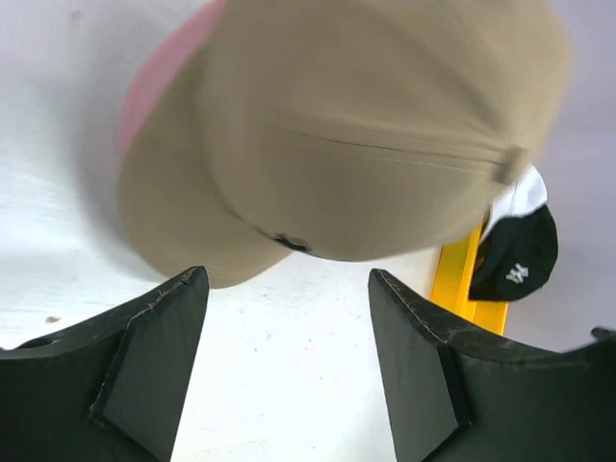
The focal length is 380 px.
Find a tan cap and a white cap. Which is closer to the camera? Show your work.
Tan cap: pixel (366, 126), depth ≈ 14.9 cm
White cap: pixel (525, 192), depth ≈ 68.8 cm
Compare the depths: 14.9 < 68.8
Closer: tan cap
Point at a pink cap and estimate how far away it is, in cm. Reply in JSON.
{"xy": [159, 74], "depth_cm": 22.6}
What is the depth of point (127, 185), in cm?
23.2
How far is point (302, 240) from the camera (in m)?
0.196
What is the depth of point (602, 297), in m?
0.754
